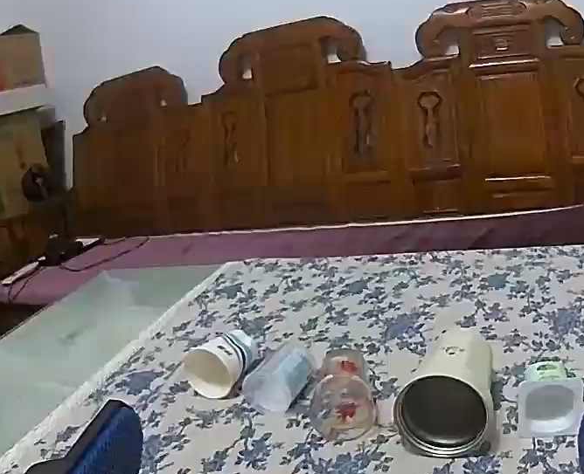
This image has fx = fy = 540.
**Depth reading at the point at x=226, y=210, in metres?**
1.92

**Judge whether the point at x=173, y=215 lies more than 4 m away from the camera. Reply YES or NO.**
NO.

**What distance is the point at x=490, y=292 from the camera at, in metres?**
0.77

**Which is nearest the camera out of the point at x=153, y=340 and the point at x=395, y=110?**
point at x=153, y=340

